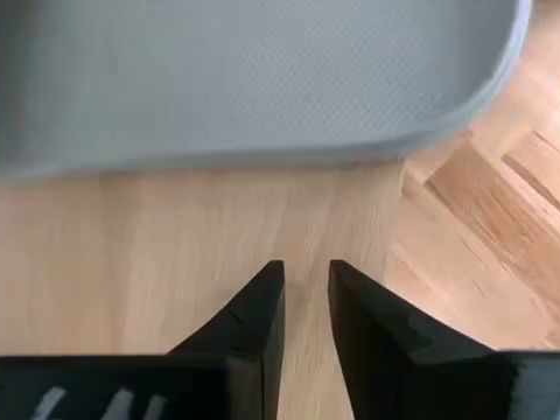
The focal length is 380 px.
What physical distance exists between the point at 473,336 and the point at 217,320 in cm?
23.3

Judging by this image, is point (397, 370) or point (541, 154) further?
point (541, 154)

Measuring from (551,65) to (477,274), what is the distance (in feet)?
0.445

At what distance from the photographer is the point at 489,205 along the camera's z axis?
0.243 metres

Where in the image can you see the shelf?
(126, 257)

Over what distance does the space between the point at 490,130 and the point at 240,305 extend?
9.01 inches

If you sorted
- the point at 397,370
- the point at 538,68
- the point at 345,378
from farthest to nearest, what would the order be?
the point at 538,68 → the point at 345,378 → the point at 397,370

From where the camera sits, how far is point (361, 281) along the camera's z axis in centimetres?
8.9

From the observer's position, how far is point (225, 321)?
6.8 centimetres

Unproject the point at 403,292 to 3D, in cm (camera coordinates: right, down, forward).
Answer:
(8.3, 5.6, 25.8)

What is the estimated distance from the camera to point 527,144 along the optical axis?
236mm

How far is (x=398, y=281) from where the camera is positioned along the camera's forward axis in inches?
10.18

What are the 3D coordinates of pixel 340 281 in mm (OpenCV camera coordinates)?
(14, 17, 92)

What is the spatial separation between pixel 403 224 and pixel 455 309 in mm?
65

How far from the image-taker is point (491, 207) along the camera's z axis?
0.242m

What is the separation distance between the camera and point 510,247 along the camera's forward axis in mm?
240

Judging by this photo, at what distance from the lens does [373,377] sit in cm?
7.1

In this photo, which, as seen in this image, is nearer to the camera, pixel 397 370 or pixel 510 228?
pixel 397 370
